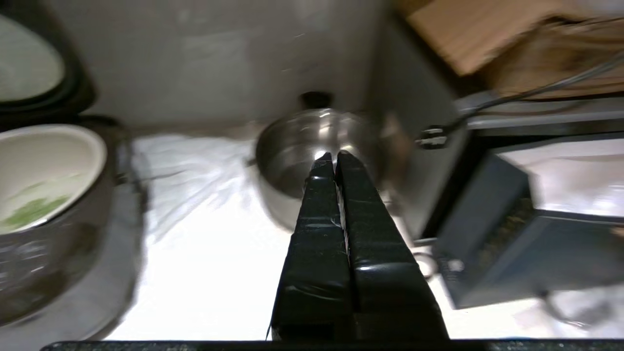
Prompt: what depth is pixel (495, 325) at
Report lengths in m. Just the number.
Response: 0.489

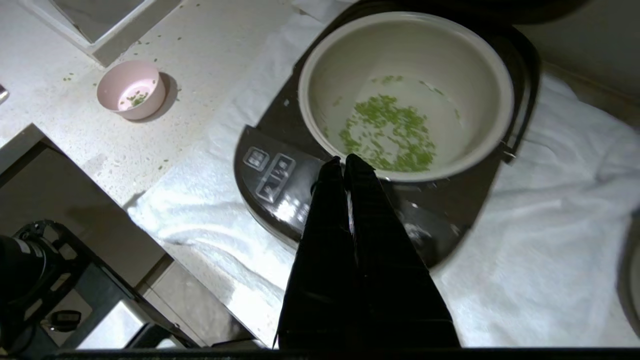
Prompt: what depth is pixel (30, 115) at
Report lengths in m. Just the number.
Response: 0.642

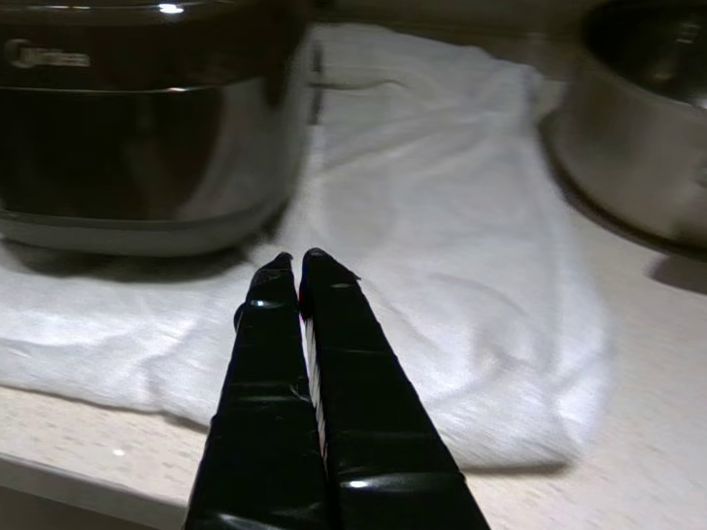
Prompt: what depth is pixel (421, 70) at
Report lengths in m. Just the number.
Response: 0.673

